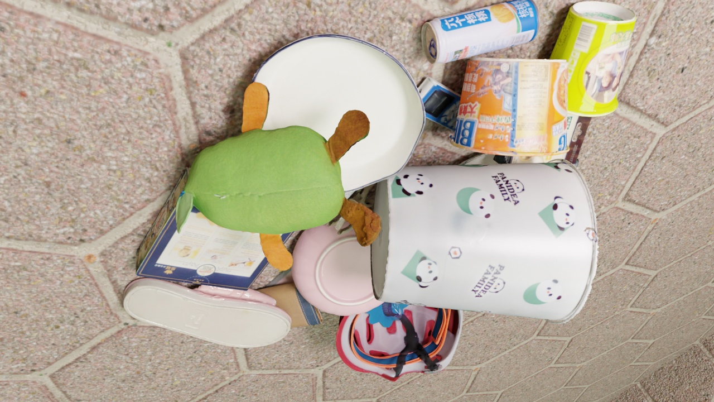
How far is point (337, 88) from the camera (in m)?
0.59
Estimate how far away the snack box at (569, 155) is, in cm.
77.4
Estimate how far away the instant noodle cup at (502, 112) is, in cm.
65.6
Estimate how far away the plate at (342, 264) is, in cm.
83.1
